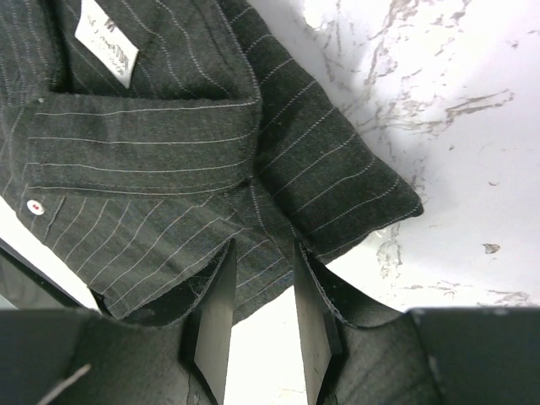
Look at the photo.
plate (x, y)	not visible
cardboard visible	NO
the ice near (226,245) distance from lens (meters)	no ice in this image
